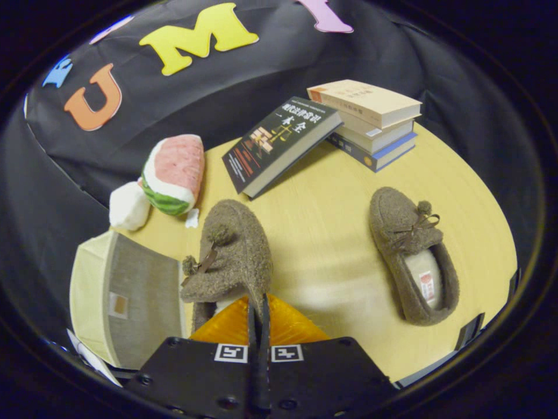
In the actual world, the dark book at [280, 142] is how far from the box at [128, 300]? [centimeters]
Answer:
The real-world distance between the dark book at [280, 142] and the box at [128, 300] is approximately 42.8 cm.
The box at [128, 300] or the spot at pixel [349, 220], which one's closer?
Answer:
The nearer to the camera, of the spot at pixel [349, 220] and the box at [128, 300], is the box at [128, 300].
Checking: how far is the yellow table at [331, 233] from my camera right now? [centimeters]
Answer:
The depth of the yellow table at [331, 233] is 30.0 cm.
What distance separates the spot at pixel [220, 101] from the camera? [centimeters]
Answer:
From the viewpoint of this photo, the spot at pixel [220, 101] is 52.6 cm away.
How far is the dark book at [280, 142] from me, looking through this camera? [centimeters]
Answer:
The dark book at [280, 142] lies at roughly 36.6 cm from the camera.
